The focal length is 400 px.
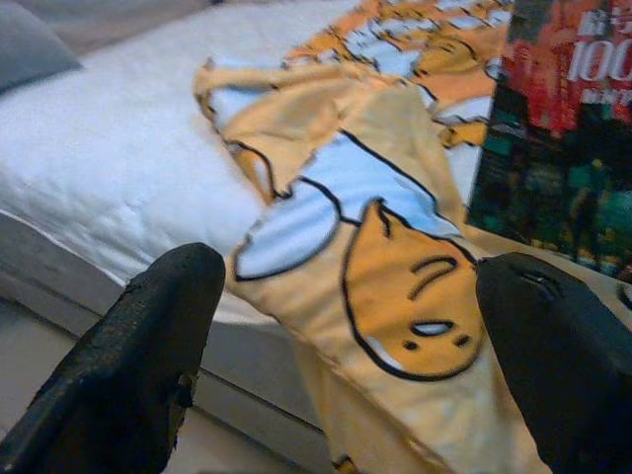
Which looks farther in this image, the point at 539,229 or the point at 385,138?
the point at 385,138

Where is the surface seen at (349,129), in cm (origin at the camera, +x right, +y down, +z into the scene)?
(3.2, -11.4, 42.2)

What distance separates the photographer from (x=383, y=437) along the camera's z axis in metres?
0.31

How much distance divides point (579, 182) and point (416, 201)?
0.12m

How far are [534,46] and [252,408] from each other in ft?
2.02

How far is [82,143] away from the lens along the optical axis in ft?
2.32

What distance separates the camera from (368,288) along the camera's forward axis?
32.0 cm

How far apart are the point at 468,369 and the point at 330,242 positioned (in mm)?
145

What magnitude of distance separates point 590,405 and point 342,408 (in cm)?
29.7

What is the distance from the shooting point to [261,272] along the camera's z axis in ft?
1.18

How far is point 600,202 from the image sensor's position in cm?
28.2

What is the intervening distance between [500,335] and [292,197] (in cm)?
30.8

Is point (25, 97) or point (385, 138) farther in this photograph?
point (25, 97)

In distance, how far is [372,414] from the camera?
309 mm

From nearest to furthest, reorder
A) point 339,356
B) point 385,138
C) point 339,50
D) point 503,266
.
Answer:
1. point 503,266
2. point 339,356
3. point 385,138
4. point 339,50

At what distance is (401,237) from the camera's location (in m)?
0.34

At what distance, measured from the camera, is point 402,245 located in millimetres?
330

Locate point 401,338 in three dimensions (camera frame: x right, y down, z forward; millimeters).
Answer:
(62, 73, 301)

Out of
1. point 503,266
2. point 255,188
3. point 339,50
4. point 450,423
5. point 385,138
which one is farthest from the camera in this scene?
point 339,50

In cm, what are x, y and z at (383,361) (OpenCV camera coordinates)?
(4.8, 9.1, 30.0)

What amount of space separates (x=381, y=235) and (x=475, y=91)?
368 millimetres

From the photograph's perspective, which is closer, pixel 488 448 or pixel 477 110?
pixel 488 448

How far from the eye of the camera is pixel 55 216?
0.62 metres
